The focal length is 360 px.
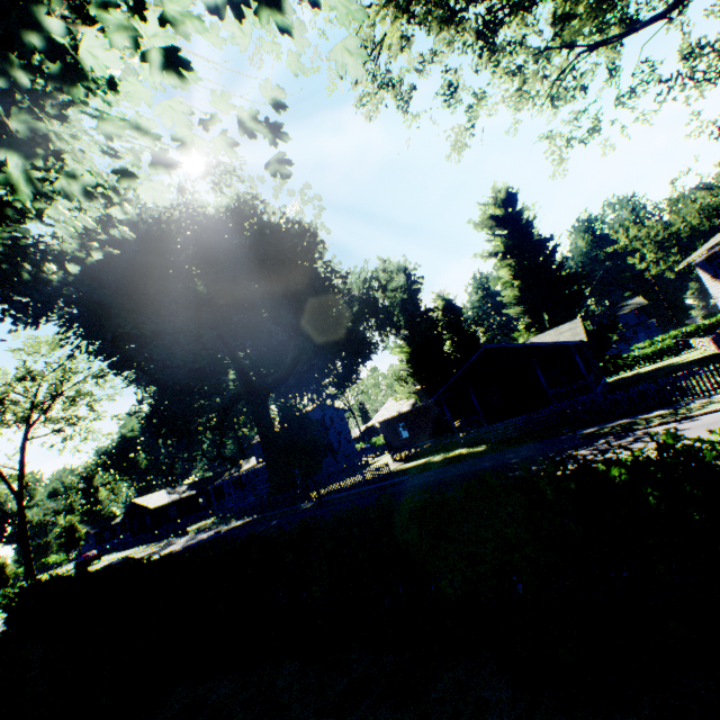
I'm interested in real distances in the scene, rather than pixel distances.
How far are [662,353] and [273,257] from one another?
4334 centimetres

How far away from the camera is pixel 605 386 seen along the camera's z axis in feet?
106

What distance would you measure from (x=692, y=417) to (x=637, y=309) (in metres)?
71.4

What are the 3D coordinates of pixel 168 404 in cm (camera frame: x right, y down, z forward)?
(-1950, 452, 3659)

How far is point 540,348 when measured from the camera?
81.2 feet

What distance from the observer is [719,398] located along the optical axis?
14.3 metres

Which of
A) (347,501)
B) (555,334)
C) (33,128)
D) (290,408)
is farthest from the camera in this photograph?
(555,334)

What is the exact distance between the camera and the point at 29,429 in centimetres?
3244

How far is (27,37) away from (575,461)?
796 cm

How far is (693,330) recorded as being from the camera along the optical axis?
2026 inches

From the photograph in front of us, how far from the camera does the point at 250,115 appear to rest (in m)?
4.92

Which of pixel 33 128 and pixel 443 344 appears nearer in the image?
pixel 33 128

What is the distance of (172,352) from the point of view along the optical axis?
30250mm

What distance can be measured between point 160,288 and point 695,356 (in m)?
45.9

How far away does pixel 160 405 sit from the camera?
36.2 metres

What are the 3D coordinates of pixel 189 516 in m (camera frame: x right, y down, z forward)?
(-25.70, 23.66, 54.28)

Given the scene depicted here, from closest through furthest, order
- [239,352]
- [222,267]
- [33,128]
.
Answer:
[33,128]
[222,267]
[239,352]

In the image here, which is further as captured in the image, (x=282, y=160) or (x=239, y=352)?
(x=239, y=352)

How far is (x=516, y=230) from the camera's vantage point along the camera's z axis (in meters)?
40.4

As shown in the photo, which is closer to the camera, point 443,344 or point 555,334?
point 555,334

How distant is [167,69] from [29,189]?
211 cm

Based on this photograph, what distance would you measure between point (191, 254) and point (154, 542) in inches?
1522

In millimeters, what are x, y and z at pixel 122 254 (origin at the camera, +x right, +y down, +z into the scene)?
(-16276, -7195, 24625)
